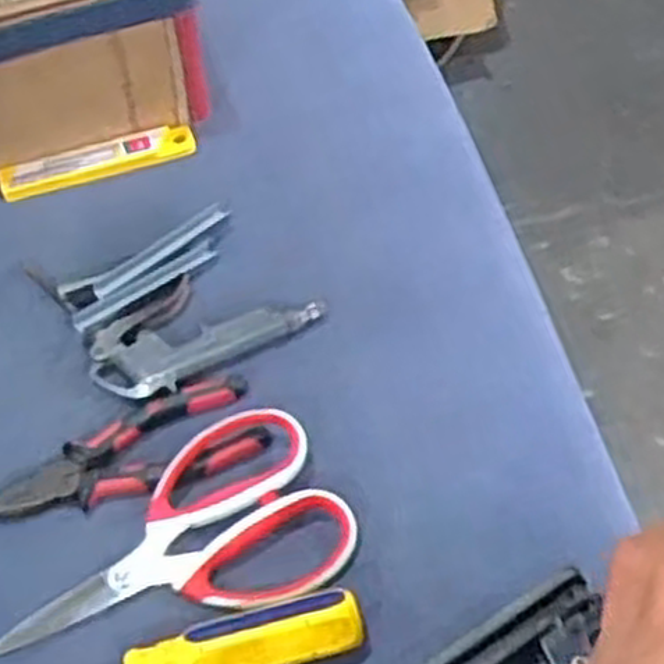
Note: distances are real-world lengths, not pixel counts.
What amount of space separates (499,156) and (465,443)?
3.923 feet

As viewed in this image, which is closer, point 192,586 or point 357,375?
point 192,586

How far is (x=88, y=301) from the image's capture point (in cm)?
64.3

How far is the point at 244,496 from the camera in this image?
562 millimetres

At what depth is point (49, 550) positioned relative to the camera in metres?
0.558

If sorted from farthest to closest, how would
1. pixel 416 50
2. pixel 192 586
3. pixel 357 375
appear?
pixel 416 50 → pixel 357 375 → pixel 192 586

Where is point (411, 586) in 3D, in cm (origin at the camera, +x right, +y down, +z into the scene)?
(3.9, 12.8, 55.1)

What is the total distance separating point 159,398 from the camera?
604 millimetres

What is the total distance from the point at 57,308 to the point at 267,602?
0.739 ft

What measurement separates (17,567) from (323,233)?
27.6cm

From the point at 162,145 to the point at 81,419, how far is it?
0.717ft

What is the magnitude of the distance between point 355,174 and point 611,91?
1251 mm

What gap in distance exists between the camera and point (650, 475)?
56.18 inches

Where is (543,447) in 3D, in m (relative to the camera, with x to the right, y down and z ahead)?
(0.116, 0.063, 0.604)

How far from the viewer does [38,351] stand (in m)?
0.628

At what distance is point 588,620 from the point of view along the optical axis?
520 mm

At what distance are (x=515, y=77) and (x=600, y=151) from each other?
0.209m

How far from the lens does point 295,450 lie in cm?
57.2

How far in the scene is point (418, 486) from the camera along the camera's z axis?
1.915 ft

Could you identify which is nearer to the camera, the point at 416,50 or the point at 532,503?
the point at 532,503

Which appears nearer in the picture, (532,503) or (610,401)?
(532,503)

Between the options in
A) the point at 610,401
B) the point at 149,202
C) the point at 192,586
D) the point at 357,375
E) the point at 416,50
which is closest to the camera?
the point at 192,586

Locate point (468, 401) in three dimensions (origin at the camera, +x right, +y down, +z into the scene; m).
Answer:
(0.077, 0.039, 0.621)
